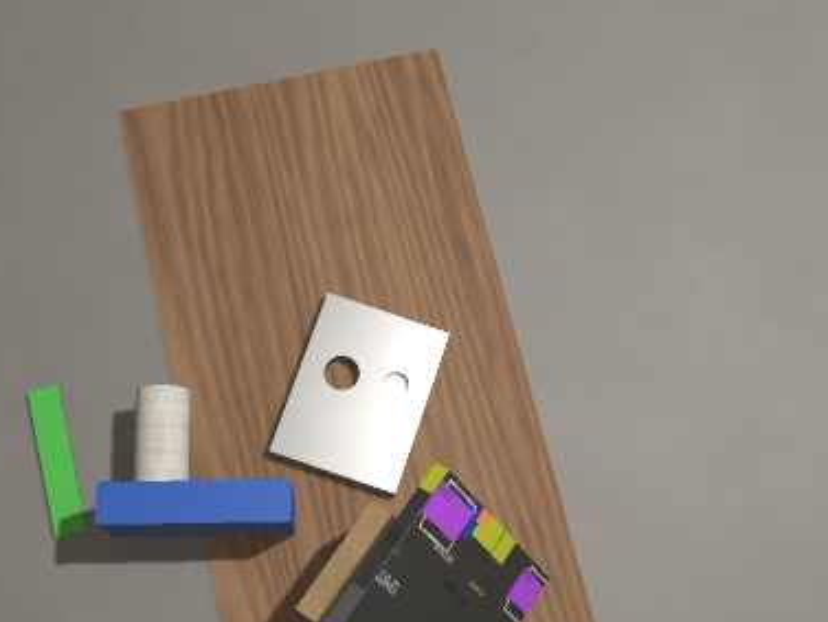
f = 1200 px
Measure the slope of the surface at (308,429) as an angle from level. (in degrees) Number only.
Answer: 0
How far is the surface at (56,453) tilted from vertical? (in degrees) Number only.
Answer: 90
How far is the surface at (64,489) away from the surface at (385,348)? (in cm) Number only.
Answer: 23.4
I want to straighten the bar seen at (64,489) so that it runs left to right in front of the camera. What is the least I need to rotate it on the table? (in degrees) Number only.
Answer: 75
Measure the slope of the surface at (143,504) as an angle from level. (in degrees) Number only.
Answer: 0
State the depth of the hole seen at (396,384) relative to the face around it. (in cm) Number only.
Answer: 0.5
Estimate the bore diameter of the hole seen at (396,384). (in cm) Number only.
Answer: 1.8
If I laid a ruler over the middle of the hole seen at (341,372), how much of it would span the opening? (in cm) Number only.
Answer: 2.4
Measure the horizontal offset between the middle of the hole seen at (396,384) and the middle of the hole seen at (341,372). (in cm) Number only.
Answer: 3.8
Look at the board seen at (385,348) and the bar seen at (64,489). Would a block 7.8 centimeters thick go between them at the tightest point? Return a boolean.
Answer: true
